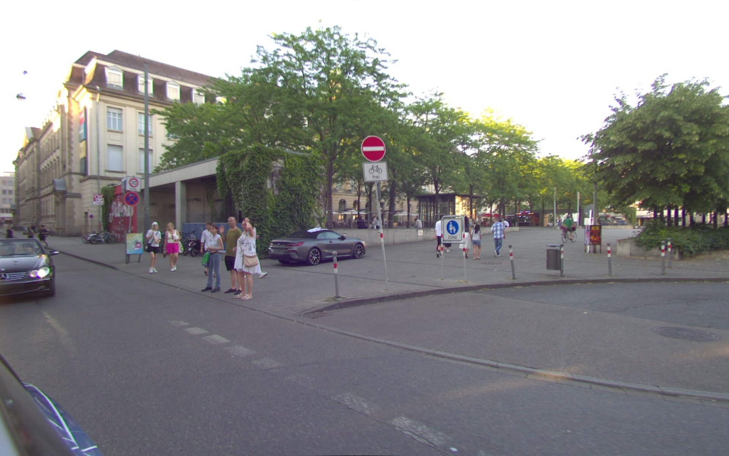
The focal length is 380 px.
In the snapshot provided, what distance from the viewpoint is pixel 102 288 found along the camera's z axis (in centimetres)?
1005

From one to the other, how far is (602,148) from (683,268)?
769 cm

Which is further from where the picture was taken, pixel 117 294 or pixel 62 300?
pixel 117 294

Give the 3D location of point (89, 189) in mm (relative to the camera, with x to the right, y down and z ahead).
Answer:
(-32042, -4292, 45061)

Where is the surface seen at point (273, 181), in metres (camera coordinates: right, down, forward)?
(-3.99, -2.09, 17.83)

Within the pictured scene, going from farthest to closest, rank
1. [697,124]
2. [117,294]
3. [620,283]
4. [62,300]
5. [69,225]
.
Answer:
[69,225] > [697,124] > [620,283] > [117,294] > [62,300]

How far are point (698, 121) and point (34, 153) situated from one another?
97.1 meters

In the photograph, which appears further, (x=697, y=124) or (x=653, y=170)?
(x=653, y=170)

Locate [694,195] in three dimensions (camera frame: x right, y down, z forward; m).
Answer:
(13.51, -1.23, 15.26)

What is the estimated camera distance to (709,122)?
47.0 feet

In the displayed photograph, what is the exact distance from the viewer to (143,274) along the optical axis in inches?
533

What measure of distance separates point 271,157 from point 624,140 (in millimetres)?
14528

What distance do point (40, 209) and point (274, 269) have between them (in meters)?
81.0

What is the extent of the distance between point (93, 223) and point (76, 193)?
6866 mm

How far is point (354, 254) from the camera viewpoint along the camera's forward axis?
16759 mm

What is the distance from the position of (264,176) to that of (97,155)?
3949cm

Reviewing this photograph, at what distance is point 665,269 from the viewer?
440 inches

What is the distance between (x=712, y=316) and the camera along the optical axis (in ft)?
21.1

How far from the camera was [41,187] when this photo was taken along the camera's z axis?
7109cm

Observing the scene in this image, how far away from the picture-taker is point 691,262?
13.9 metres

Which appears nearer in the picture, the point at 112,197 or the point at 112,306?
the point at 112,306

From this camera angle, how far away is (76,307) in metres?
7.53

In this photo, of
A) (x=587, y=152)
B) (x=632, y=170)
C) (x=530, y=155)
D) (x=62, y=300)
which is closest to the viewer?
(x=62, y=300)
